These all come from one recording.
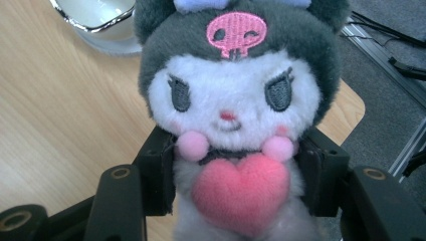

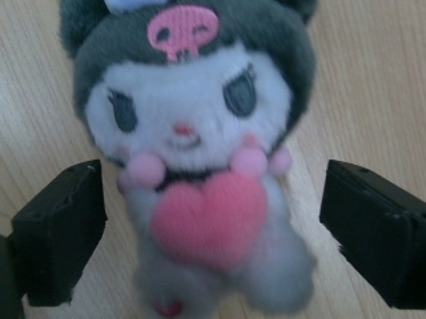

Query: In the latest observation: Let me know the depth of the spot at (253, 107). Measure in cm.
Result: 8cm
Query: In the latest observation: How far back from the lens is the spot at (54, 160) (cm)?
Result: 12cm
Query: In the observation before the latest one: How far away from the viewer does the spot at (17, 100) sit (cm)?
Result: 30cm
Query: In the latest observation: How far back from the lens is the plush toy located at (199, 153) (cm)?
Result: 8cm
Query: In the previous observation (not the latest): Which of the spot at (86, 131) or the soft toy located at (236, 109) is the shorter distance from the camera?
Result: the soft toy located at (236, 109)
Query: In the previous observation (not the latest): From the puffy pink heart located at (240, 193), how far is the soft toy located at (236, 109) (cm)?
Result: 3cm
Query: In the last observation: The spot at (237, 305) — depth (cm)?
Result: 13cm
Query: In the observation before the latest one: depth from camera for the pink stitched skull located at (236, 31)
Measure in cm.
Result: 7cm
